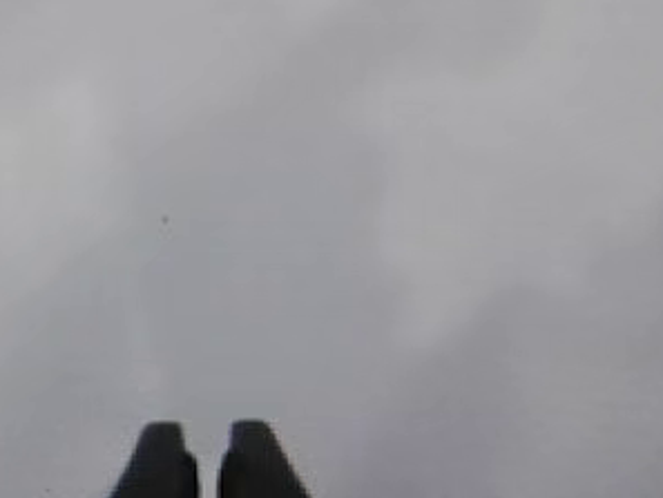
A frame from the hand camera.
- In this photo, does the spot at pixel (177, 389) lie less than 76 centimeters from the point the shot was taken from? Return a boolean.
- true
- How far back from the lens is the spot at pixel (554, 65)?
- 36.4 centimeters
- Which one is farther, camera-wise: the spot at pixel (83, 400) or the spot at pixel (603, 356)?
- the spot at pixel (83, 400)
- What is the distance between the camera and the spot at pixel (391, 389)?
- 31.8 centimeters
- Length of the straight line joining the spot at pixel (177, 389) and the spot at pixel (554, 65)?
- 15.9 centimeters
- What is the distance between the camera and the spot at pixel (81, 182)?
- 41.3 centimeters
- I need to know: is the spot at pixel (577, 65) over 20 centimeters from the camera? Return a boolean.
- true
